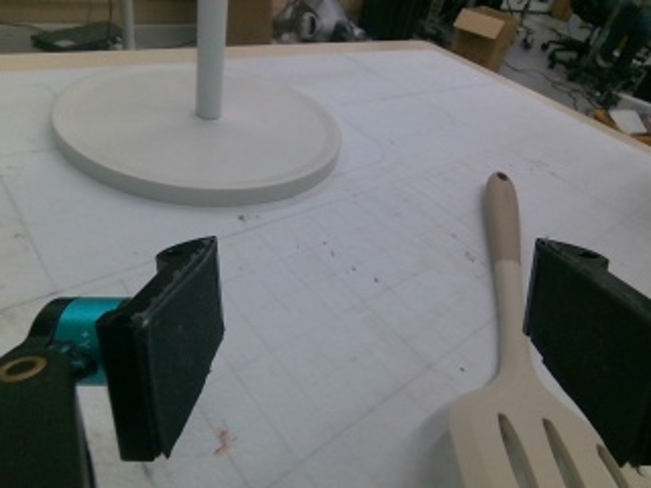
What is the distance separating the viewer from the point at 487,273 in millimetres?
274

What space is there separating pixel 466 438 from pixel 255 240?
0.489 feet

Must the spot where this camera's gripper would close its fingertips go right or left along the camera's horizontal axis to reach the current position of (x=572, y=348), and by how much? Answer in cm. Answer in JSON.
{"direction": "right", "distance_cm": 3.7}

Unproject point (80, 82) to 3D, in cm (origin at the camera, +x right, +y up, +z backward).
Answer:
(-19.1, 12.6, -34.5)

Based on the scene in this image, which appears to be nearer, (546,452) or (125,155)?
(546,452)

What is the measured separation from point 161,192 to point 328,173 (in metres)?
0.119

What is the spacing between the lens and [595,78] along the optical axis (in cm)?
331.6

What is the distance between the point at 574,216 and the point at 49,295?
363 mm

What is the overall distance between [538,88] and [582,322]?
10.952 feet

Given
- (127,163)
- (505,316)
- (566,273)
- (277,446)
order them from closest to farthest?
1. (566,273)
2. (277,446)
3. (505,316)
4. (127,163)

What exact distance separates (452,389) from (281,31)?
263.1cm

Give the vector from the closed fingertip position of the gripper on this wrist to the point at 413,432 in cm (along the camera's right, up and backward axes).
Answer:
(2.6, -7.1, -7.0)

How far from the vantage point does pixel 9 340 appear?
0.180 meters

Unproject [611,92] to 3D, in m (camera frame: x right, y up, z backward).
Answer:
(1.980, 1.051, -3.008)

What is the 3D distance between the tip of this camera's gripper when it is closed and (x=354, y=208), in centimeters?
19.0

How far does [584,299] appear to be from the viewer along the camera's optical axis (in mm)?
82

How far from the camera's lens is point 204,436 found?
0.166 m

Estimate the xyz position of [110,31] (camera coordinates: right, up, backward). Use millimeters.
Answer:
(-999, 989, -2054)

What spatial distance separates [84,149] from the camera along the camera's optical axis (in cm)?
27.3

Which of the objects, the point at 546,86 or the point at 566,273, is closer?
the point at 566,273

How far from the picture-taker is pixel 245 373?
19.0 centimetres

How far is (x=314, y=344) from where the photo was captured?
8.20 inches

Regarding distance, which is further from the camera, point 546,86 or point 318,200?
point 546,86

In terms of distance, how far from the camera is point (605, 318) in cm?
7.7

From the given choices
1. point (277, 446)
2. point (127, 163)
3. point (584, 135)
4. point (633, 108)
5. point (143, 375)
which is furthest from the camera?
point (633, 108)

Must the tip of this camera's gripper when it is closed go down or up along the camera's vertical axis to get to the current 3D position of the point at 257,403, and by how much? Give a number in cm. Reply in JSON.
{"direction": "down", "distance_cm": 5.8}

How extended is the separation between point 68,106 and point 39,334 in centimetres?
29.3
